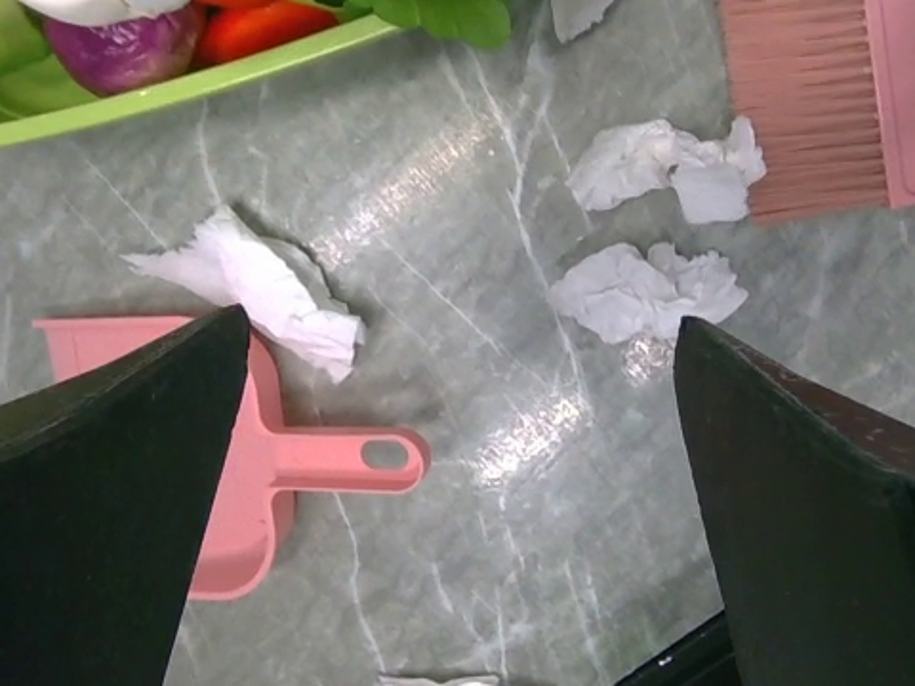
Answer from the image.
Which side of the pink dustpan near (273, 460), right or left, should a spoon go if it must sit between the pink dustpan near (273, 460) and the white paper scrap near (626, 294) in the picture?
Right.
If a tape measure were stretched from the pink dustpan near (273, 460) to the white paper scrap near (626, 294), which way would it unroll in the image, left or right?
Right.
